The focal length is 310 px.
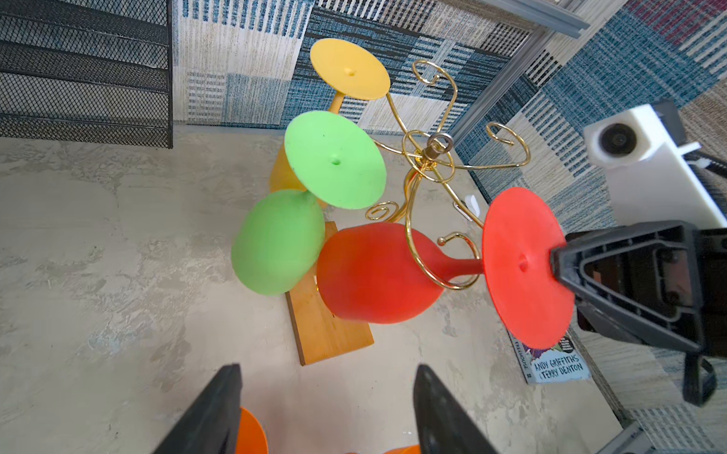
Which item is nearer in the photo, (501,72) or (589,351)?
(589,351)

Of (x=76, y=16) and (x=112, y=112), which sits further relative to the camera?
(x=112, y=112)

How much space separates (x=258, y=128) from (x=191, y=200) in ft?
0.82

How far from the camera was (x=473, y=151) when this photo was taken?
3.196ft

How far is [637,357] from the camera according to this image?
0.72 metres

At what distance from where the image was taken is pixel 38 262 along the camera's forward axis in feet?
1.19

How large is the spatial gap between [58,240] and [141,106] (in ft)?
0.77

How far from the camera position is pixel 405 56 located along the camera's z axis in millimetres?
689

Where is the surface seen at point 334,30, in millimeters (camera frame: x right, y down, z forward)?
(-58, -351, 569)

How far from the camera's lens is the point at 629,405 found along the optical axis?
0.74 m

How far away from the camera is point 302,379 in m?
0.46

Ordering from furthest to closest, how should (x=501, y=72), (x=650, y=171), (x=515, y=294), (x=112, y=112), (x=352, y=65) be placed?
(x=501, y=72), (x=112, y=112), (x=352, y=65), (x=650, y=171), (x=515, y=294)

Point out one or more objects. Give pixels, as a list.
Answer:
- gold wire tree (432, 156)

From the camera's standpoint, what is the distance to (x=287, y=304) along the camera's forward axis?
497mm

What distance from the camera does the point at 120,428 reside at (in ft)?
1.11

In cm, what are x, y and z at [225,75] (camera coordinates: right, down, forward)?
(-26.4, -27.0, 54.9)

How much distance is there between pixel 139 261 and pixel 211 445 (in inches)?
18.19

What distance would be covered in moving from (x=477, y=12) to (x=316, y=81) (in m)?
0.36
